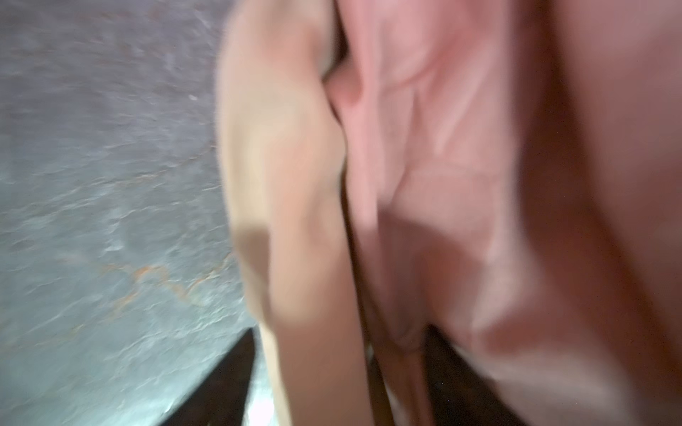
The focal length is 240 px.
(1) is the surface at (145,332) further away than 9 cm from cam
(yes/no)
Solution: Yes.
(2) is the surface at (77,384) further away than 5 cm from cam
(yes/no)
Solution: Yes.
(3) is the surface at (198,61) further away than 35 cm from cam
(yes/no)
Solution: No.
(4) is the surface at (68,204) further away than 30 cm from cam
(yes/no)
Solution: No.
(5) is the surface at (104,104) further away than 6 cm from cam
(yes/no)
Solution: Yes.
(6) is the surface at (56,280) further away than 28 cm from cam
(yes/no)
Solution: No.
